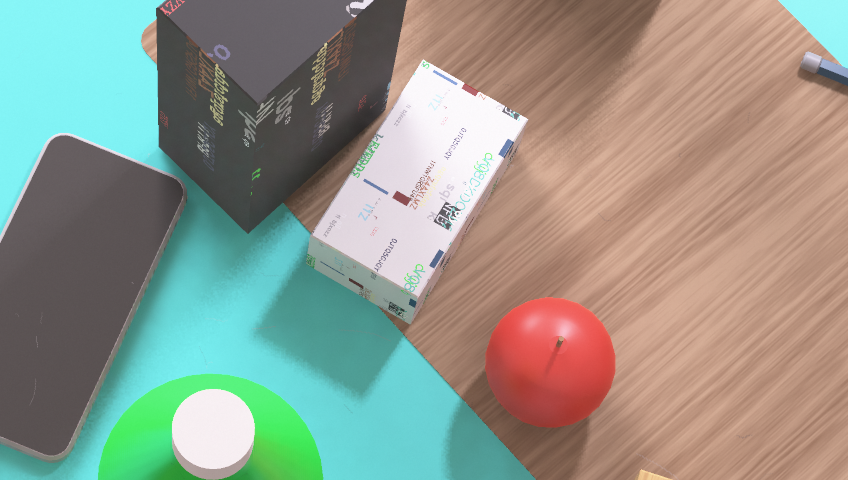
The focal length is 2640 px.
measured depth of the box at (x=415, y=191): 1.28m
the phone at (x=74, y=284) depth value: 1.29m
range the phone at (x=74, y=284) to the box at (x=415, y=191): 0.17m
camera range to the spot at pixel (x=293, y=119): 1.21m
est. distance the spot at pixel (x=293, y=119) to the spot at pixel (x=400, y=65): 0.15m
